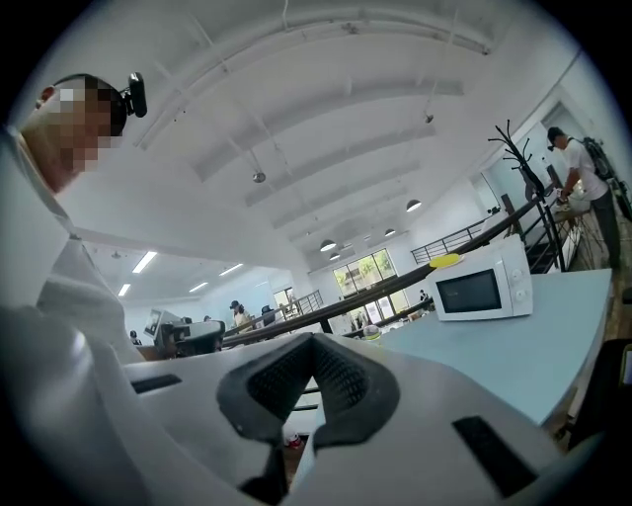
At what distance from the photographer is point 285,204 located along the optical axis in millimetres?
4128

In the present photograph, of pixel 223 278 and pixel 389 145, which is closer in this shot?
pixel 389 145

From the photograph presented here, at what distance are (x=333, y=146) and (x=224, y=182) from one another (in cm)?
240.6

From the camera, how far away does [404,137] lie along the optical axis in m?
2.825

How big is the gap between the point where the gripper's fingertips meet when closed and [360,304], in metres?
0.904

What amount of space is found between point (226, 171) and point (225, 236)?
4.114 ft

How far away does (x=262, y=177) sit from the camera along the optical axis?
1.882 meters

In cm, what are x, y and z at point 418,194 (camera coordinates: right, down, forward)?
(405.2, -264.0, 500.3)

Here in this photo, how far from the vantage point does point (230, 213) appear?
2.916m

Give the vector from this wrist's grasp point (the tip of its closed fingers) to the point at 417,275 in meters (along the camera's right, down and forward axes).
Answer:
(0.672, 0.046, 0.770)

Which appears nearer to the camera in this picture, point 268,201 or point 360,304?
point 360,304

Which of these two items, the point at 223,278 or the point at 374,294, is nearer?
the point at 374,294

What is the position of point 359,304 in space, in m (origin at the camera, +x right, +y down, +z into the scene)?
(0.281, 0.290, 0.928)

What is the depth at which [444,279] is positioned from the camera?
53.8cm

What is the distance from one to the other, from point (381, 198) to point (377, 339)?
6020mm

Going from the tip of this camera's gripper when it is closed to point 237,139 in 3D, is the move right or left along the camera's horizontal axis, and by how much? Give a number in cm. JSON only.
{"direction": "left", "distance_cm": 122.4}

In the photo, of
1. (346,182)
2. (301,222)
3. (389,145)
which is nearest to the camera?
(389,145)

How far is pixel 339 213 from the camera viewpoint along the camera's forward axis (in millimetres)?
5578

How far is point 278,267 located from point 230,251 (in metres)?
2.310

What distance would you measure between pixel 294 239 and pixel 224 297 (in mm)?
3873

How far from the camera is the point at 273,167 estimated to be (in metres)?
2.757

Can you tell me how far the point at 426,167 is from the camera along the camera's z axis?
389.4 cm

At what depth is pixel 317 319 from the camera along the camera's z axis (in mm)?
958

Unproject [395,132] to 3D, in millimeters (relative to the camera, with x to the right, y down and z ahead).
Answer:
(1892, -3060, 2693)

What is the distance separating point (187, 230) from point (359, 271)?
6.145 meters

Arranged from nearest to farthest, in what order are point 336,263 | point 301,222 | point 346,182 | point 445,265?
1. point 445,265
2. point 346,182
3. point 301,222
4. point 336,263

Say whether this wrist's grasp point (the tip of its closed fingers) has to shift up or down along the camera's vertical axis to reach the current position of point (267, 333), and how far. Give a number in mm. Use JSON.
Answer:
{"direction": "down", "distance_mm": 501}
